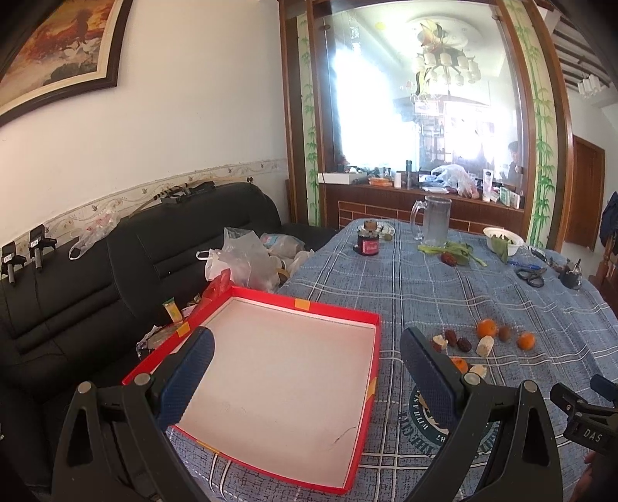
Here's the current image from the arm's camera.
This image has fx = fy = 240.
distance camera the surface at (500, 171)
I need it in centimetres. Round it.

87 centimetres

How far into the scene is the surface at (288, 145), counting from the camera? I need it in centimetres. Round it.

149 centimetres

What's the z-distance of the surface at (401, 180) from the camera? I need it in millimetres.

1155 millimetres

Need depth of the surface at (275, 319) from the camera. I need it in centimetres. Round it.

37 centimetres

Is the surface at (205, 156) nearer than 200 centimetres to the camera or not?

yes

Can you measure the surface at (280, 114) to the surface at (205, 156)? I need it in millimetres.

762 millimetres

